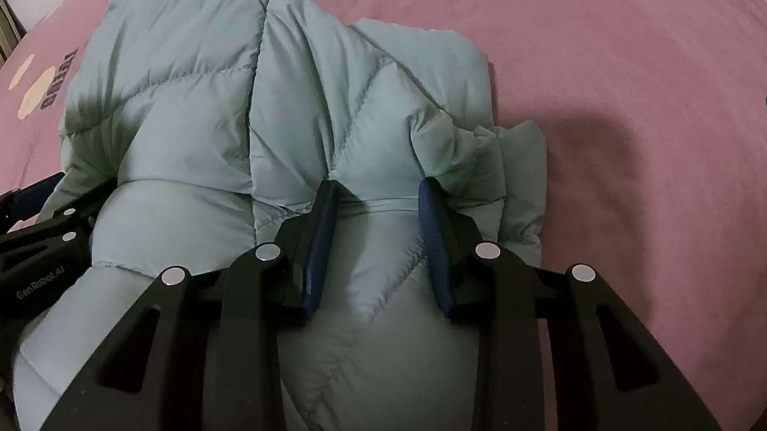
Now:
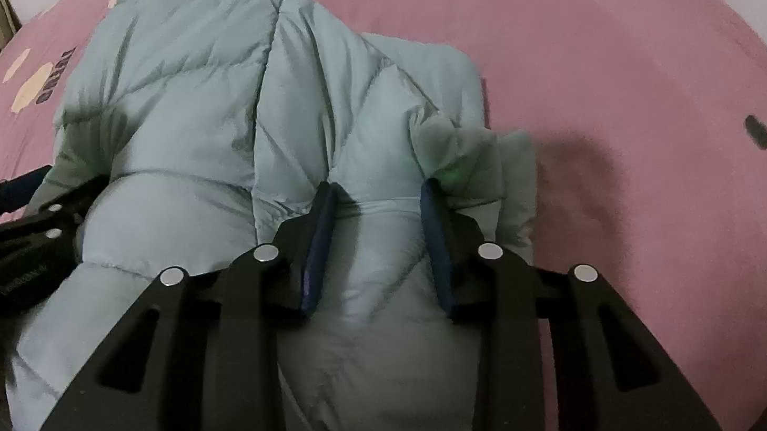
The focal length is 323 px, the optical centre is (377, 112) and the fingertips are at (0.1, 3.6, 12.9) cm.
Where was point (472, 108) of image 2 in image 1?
[478, 97]
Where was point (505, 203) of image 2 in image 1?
[509, 202]
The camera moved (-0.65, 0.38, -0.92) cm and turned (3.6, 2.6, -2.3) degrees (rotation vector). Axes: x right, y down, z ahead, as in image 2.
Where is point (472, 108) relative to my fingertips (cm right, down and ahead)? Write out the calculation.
In image 1: (478, 97)
Lens distortion: too large to triangulate
Depth ≈ 14.4 cm
Right of the camera ≈ 4.4 cm
Down from the camera ≈ -0.2 cm
From the fingertips = (right, down, depth) - fingertips = (4.4, -0.2, 14.4) - (0.1, 3.6, 12.9) = (4.3, -3.8, 1.5) cm
Would closing now pinch that exact spot? no
